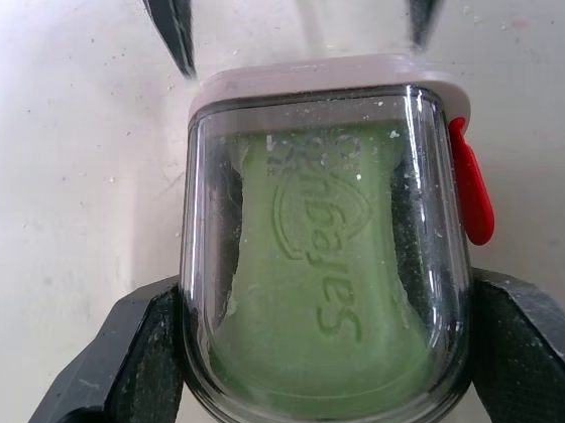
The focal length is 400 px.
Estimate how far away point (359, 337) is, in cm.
7.6
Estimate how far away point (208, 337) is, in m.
0.081
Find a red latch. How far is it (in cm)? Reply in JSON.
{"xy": [478, 217], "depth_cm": 8.7}
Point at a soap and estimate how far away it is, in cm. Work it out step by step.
Position in the image: (319, 336)
Endpoints: (301, 129), (326, 419)
Span in the image = sqrt((326 - 301)**2 + (419 - 129)**2) = 291 px
Actual span ~ 6.1 cm
Distance = focal length * actual span / span in the image = 400 * 6.1 / 291 = 8.4 cm
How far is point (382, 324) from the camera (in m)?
0.076
